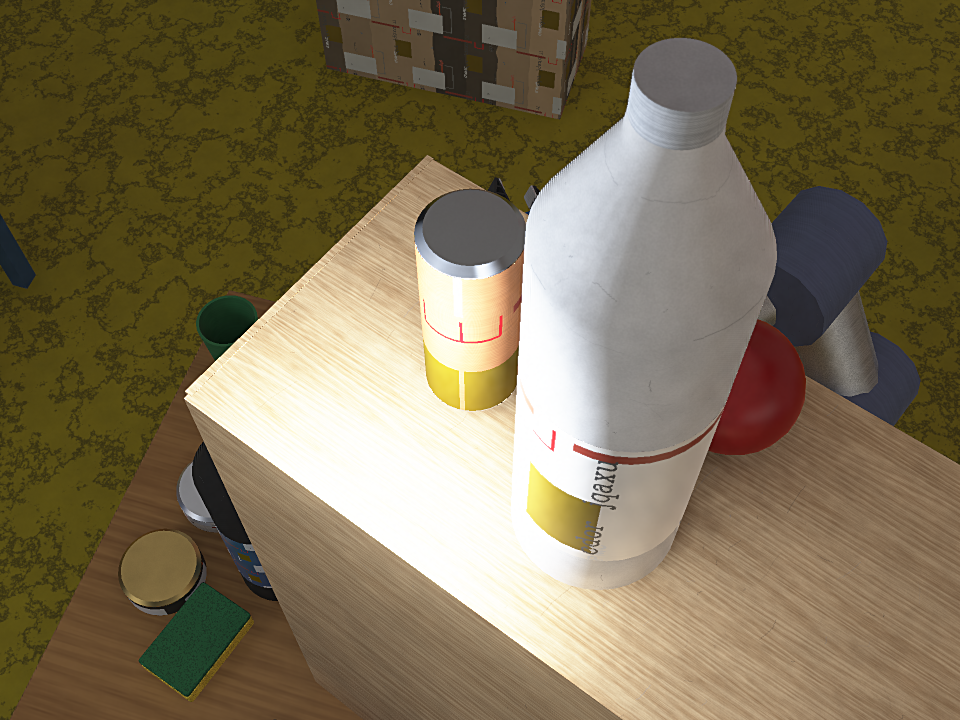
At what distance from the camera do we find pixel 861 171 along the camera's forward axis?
266.5 cm

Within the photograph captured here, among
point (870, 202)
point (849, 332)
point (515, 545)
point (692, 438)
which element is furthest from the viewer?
point (870, 202)

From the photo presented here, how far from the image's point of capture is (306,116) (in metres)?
2.764

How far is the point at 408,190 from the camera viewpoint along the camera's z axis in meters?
0.703

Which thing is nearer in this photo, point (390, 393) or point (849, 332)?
point (390, 393)

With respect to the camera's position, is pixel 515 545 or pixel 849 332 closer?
pixel 515 545

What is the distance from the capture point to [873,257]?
0.945 m

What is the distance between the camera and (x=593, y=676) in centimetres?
54.3

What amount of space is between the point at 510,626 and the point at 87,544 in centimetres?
181.1

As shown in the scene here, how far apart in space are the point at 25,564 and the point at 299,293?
1.734m

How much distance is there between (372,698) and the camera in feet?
3.165

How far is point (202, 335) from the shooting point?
3.951 ft

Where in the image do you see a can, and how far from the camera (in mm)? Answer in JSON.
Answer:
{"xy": [161, 571], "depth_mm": 1140}

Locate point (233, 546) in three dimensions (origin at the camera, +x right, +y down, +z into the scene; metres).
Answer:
(-0.232, 0.175, 1.046)

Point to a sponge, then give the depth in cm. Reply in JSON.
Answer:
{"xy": [196, 641], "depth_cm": 111.1}

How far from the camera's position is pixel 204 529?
3.912 feet

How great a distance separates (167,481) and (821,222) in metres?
0.743

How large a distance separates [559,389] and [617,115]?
8.027 feet

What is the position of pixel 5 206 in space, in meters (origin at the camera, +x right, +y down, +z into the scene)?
(-1.116, -0.361, 2.616)
